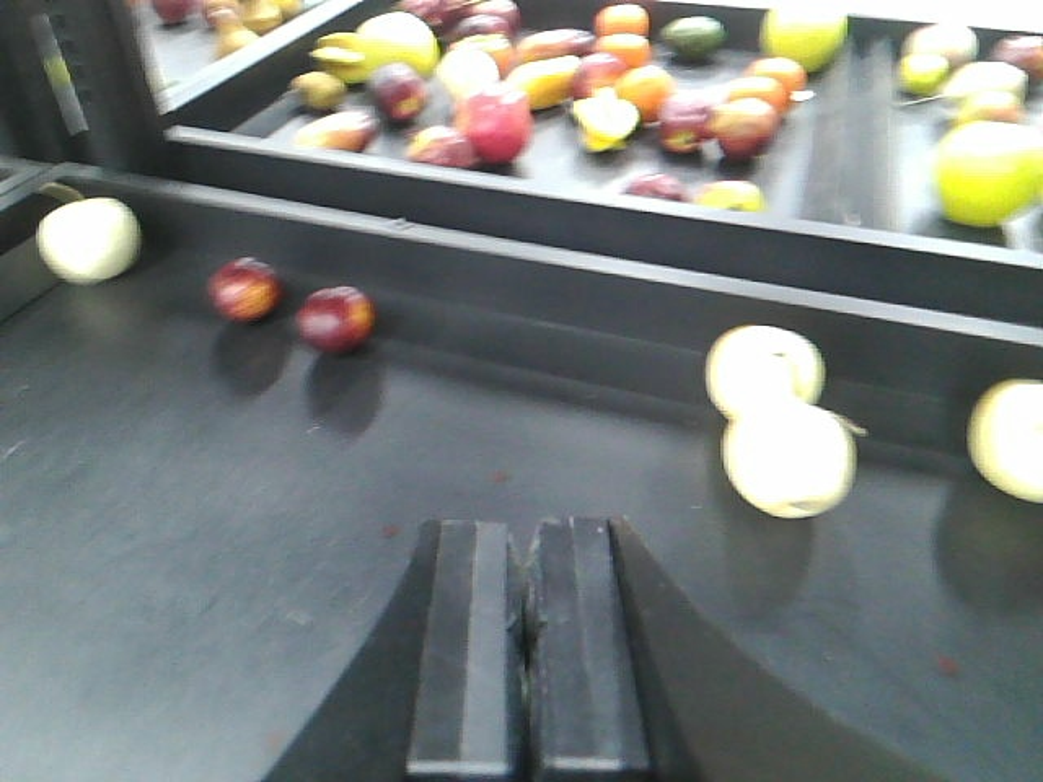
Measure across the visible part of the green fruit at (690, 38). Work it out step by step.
True span ≈ 10.0 cm
Opposite edges: (660, 38), (724, 38)
Span in the image = 724 - 660 = 64 px
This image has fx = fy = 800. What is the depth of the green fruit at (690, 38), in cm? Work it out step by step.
Depth = focal length · true span / span in the image = 800 · 10.0 / 64 = 125.0 cm
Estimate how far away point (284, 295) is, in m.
0.825
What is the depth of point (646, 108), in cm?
108.5
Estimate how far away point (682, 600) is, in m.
0.106
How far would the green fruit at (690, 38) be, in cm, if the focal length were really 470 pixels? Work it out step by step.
Depth = focal length · true span / span in the image = 470 · 10.0 / 64 = 73.4 cm
